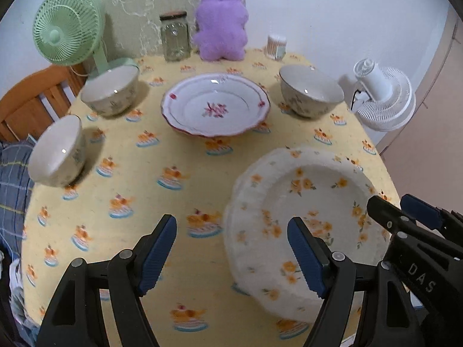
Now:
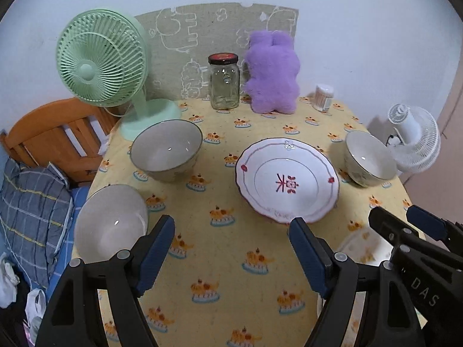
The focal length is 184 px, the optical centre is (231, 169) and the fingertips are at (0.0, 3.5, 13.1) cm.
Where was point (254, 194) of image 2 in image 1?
[177, 116]
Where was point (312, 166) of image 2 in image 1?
[245, 95]
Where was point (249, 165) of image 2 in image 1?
[179, 95]
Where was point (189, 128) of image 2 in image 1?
[131, 70]
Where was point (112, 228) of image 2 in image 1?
[60, 156]
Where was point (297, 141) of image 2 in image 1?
[231, 75]
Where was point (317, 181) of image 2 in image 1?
[249, 107]
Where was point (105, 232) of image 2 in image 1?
[54, 159]
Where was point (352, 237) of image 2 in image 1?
[274, 153]
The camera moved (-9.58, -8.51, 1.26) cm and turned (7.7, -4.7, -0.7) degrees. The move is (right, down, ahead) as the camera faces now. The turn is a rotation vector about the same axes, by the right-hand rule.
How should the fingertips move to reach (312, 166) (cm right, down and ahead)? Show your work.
Match in image 1: (245, 95)
Lens distortion: too large to triangulate
Depth: about 31.8 cm
Right of the camera: about 15.1 cm
Down from the camera: about -0.4 cm
Offset = (right, down, depth) - fingertips = (15.1, -0.4, 31.8) - (0.0, 3.5, 13.1) = (15.1, -3.9, 18.7) cm
Between the fingers? no
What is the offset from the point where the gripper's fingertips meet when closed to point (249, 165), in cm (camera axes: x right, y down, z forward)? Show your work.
Match in image 1: (179, 95)
Lens distortion: too large to triangulate
Depth: about 31.0 cm
Right of the camera = (x - centre x) * depth / focal length = (249 - 231) * 31.0 / 184 = 3.0 cm
Down from the camera = (y - centre y) * depth / focal length = (165 - 169) * 31.0 / 184 = -0.7 cm
Offset = (right, down, depth) - fingertips = (3.0, -0.7, 31.0) - (0.0, 3.5, 13.1) = (3.0, -4.2, 17.9) cm
Between the fingers? no
